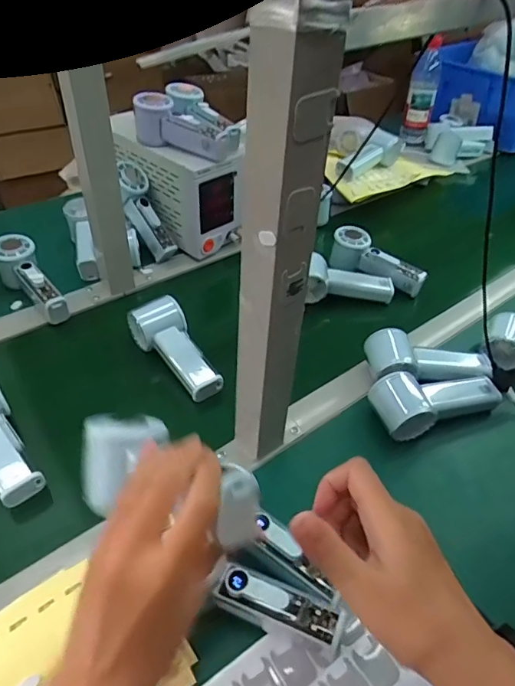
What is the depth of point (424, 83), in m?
1.088
